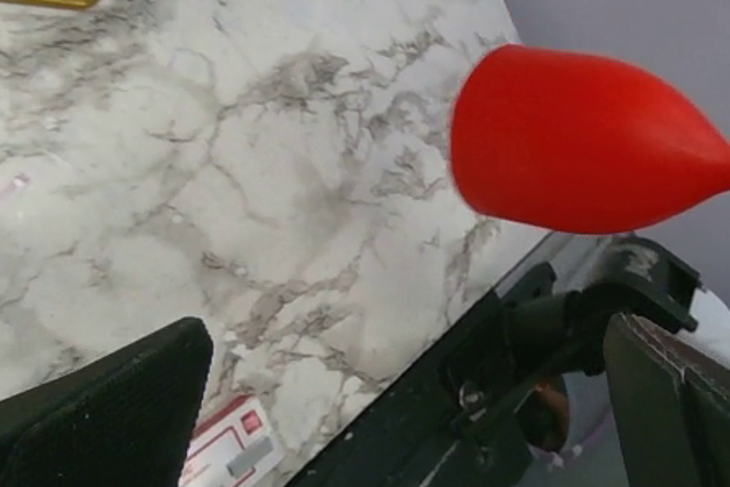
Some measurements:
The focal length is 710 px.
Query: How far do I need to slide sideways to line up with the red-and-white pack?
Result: Left: 90 millimeters
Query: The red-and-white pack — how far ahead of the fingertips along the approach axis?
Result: 62 millimeters
